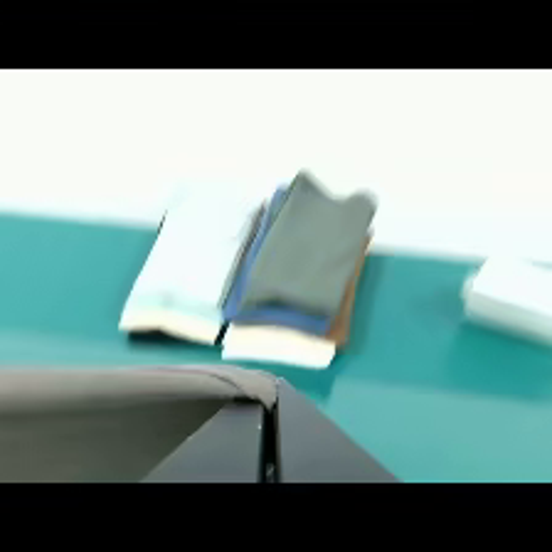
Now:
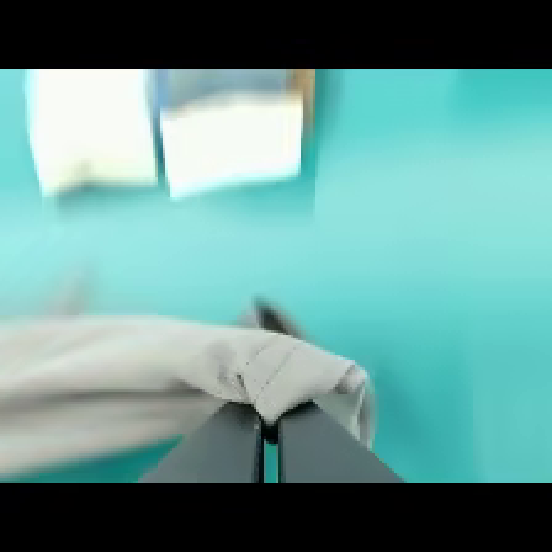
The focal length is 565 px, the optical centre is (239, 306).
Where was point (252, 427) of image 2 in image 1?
on the gripper
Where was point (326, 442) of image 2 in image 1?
on the gripper
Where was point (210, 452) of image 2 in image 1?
on the gripper
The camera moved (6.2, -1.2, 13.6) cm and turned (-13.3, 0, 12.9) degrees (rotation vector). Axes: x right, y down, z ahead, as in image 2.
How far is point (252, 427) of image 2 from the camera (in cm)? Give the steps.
Match in image 1: it moves with the camera, so can't triangulate
Depth: about 13.2 cm
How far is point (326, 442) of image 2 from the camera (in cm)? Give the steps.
Match in image 1: it moves with the camera, so can't triangulate
Depth: about 12.1 cm
